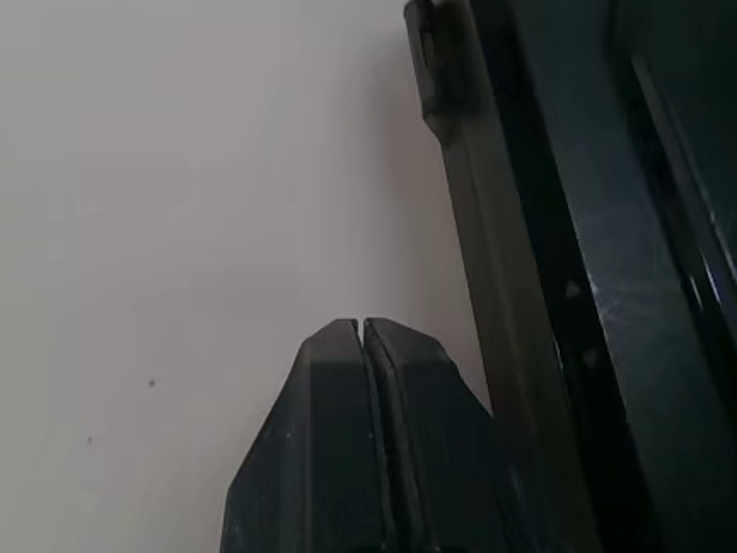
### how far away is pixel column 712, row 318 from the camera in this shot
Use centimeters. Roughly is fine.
Around 9 cm.

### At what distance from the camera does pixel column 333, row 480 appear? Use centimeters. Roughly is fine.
It's 6 cm away.

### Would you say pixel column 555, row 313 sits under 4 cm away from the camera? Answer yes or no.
no

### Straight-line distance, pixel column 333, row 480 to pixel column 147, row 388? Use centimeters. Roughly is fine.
Close to 5 cm.

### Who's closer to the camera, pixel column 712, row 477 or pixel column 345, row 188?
Pixel column 712, row 477 is in front.

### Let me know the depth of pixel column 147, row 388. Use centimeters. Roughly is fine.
Roughly 10 cm.

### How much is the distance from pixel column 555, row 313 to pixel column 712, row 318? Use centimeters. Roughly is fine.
About 2 cm apart.

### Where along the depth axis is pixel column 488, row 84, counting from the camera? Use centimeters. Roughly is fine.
Maybe 11 cm.

